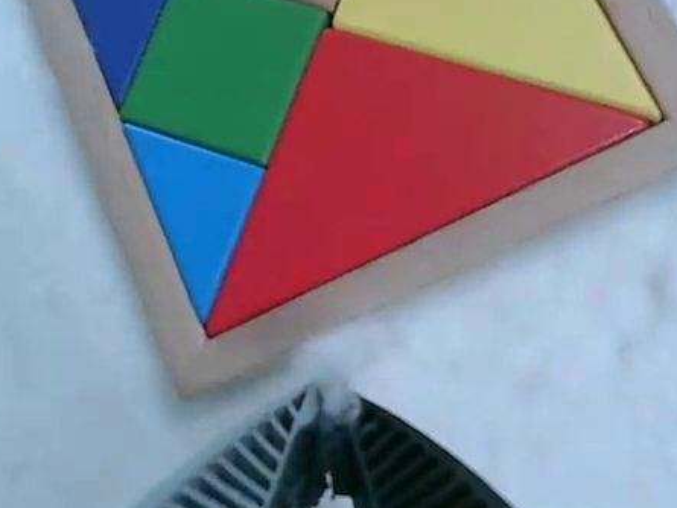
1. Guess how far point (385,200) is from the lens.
Roughly 5.4 in from the viewpoint.
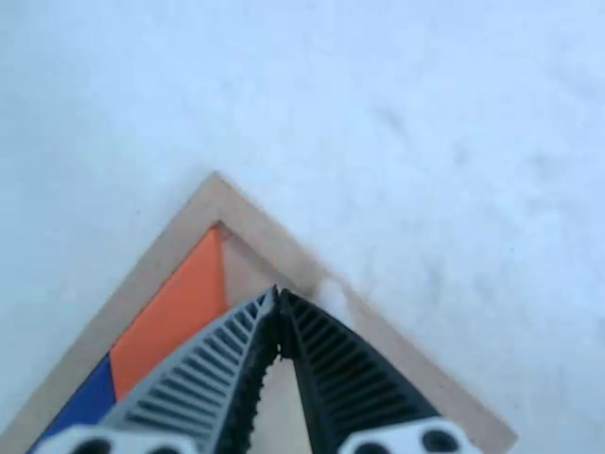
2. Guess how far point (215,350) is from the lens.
Roughly 4.0 in from the viewpoint.
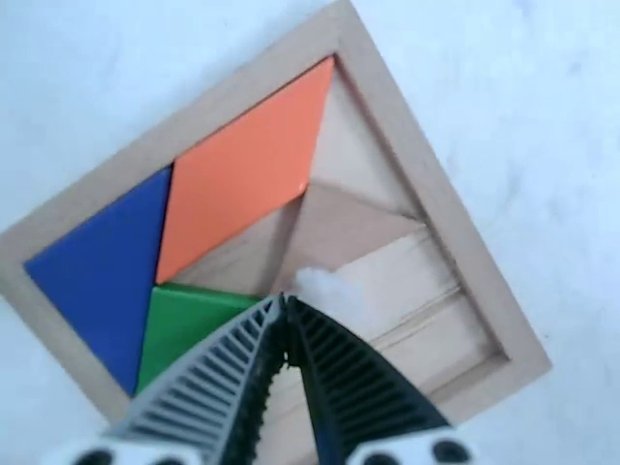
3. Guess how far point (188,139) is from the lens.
Roughly 4.8 in from the viewpoint.
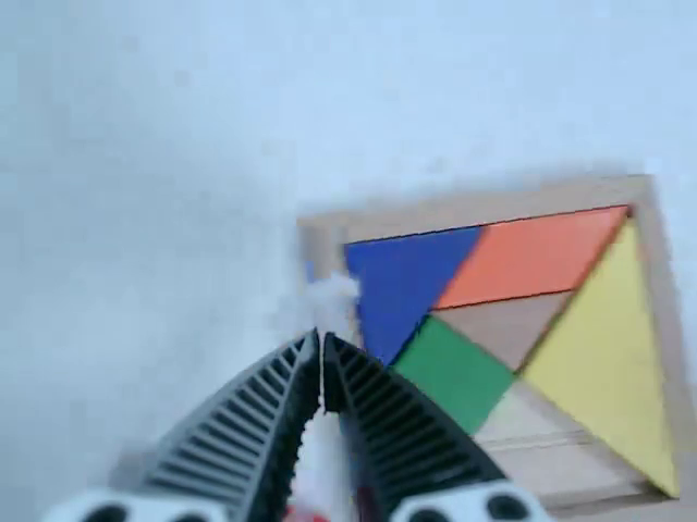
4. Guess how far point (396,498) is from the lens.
Roughly 3.1 in from the viewpoint.
